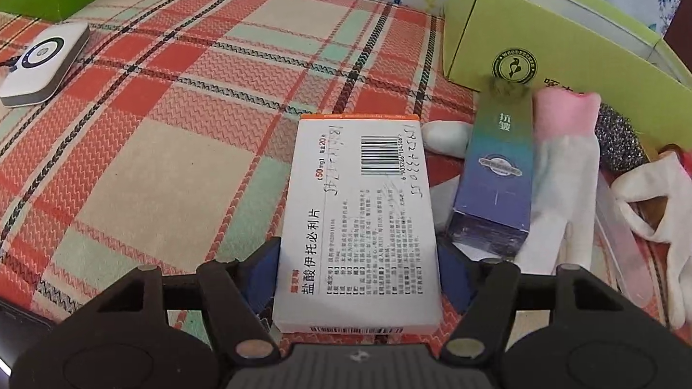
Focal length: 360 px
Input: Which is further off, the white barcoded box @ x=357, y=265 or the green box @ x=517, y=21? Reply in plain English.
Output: The more distant is the green box.
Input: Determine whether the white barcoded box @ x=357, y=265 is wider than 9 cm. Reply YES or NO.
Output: NO
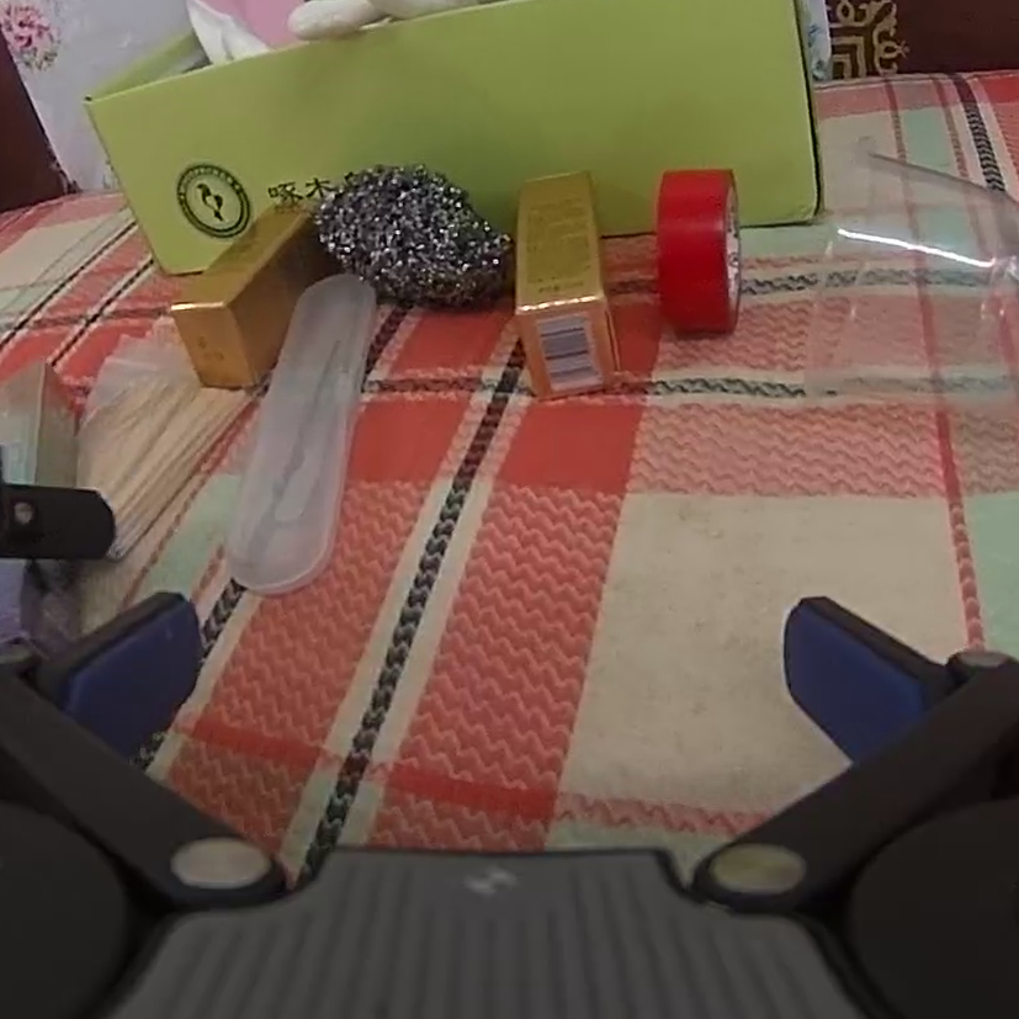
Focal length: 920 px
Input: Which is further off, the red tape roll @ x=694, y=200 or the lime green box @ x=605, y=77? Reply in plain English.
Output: The more distant is the lime green box.
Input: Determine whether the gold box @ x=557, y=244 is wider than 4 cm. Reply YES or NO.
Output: NO
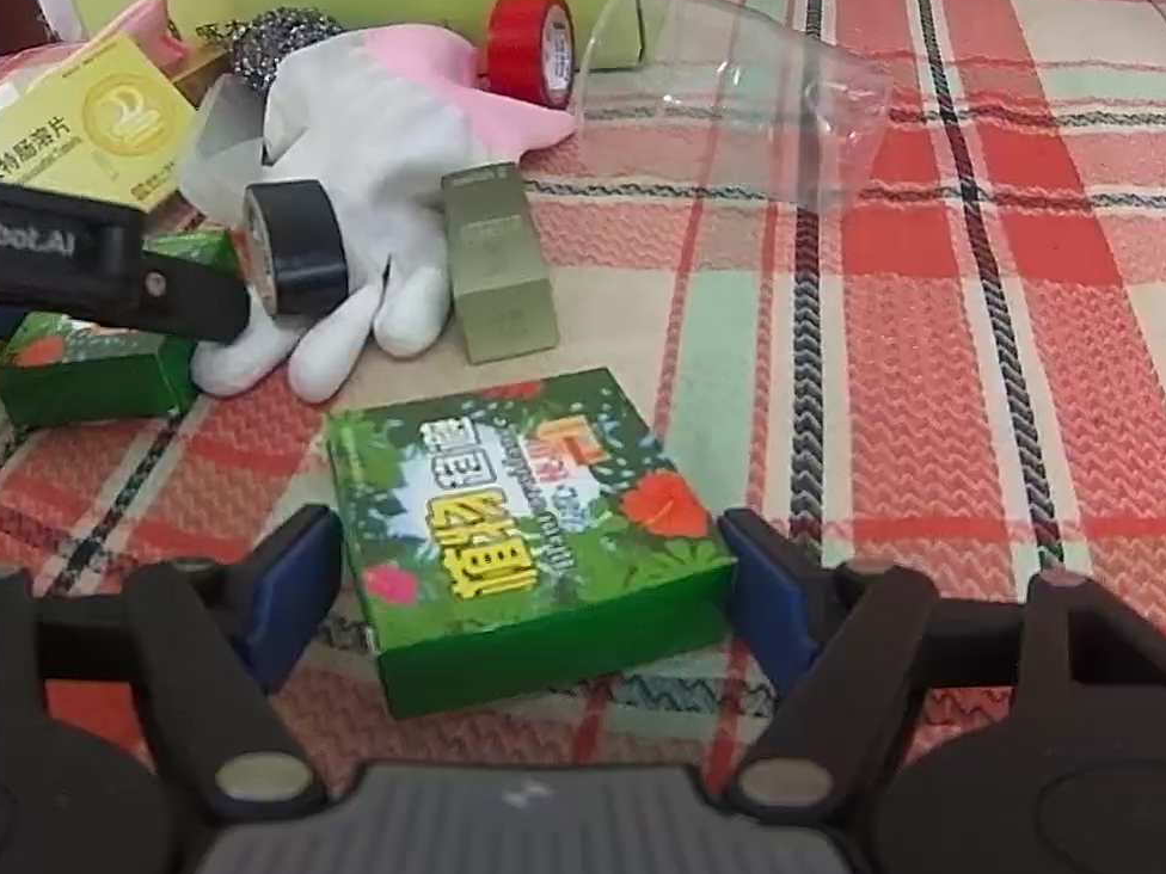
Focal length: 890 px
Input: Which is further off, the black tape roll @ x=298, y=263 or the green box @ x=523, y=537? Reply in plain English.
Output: The more distant is the black tape roll.
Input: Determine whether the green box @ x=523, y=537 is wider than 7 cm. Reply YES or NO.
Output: NO
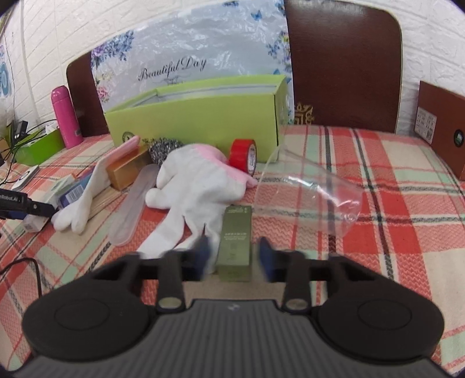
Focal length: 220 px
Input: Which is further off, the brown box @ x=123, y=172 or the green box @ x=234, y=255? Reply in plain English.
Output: The more distant is the brown box.
